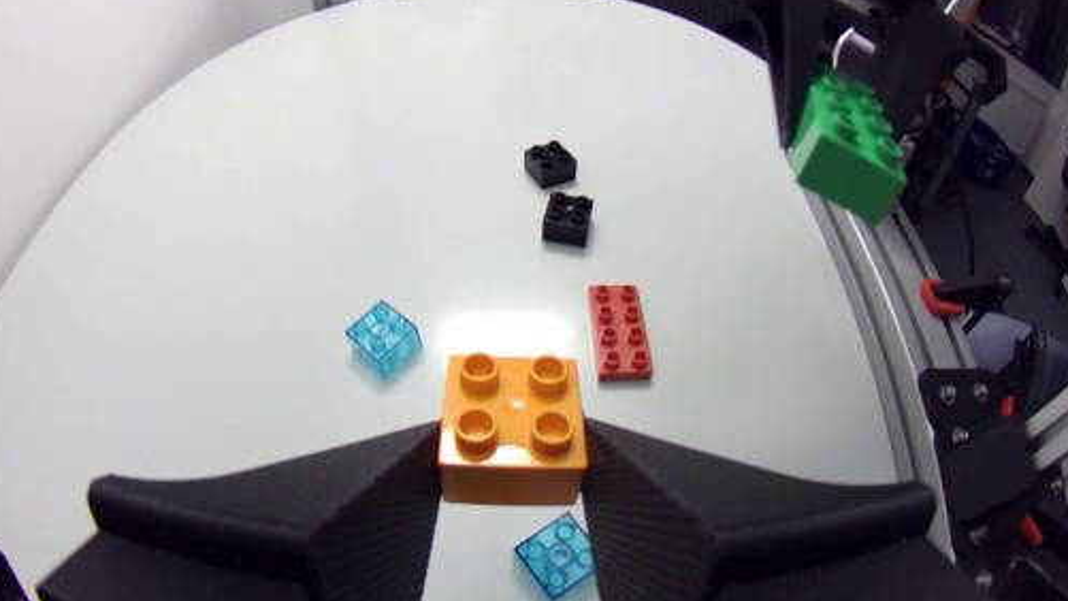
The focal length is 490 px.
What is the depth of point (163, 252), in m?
0.35
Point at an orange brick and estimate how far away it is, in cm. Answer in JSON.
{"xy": [514, 425], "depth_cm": 10.5}
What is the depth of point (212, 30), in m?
0.70
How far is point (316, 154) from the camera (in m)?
0.42
